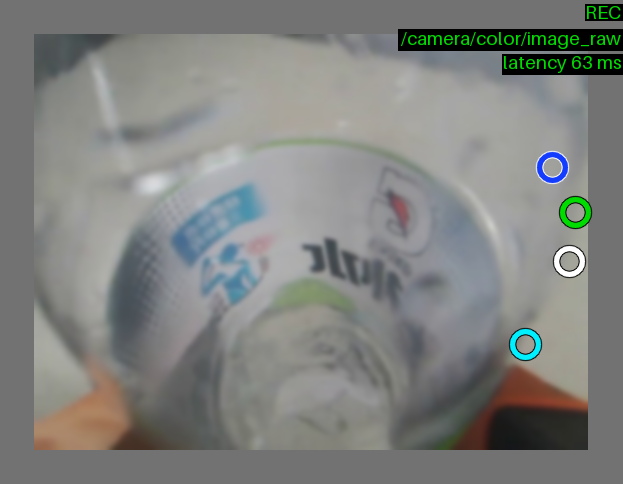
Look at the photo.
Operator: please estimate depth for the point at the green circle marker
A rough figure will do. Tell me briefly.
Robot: 43 cm.
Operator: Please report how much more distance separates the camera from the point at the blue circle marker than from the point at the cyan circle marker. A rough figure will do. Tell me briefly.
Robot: by 9 cm
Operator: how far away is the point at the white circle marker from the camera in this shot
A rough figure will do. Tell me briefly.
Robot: About 40 cm.
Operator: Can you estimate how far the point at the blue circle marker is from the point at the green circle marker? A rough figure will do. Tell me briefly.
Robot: About 5 cm, straight-line.
